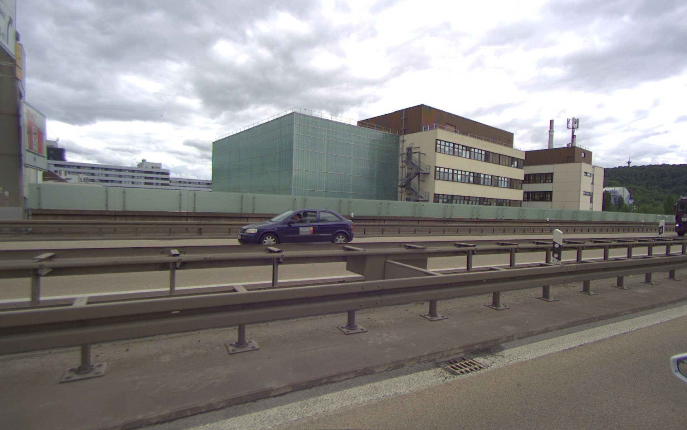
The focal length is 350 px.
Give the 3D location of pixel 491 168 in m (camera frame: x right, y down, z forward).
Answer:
(28.18, -9.16, 68.21)

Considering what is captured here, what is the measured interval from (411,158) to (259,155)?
25478 mm

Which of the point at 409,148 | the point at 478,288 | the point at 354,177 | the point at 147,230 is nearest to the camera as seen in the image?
the point at 478,288

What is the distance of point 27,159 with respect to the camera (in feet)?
47.5

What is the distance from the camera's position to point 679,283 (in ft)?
25.8

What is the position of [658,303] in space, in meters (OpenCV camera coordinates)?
(5.65, 1.49, 6.36)

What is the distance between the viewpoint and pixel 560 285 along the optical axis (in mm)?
7080

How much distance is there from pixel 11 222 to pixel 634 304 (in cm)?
1922

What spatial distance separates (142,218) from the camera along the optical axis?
1546cm

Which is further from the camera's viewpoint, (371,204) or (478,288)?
(371,204)

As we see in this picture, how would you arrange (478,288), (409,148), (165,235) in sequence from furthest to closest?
(409,148) > (165,235) > (478,288)

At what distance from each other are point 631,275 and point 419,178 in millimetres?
51442

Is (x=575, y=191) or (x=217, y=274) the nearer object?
(x=217, y=274)

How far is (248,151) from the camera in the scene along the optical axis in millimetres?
60884

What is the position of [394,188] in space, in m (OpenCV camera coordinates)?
(8.62, -4.97, 63.00)

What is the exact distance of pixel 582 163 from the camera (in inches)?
3036

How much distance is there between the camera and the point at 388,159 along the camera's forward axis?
6169 centimetres

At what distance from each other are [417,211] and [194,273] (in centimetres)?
2005

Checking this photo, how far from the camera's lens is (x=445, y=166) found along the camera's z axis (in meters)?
59.2

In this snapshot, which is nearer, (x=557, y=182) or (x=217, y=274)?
(x=217, y=274)

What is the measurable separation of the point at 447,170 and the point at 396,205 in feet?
130

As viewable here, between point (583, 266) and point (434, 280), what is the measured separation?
11.7 feet

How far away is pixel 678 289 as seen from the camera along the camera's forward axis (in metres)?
7.21
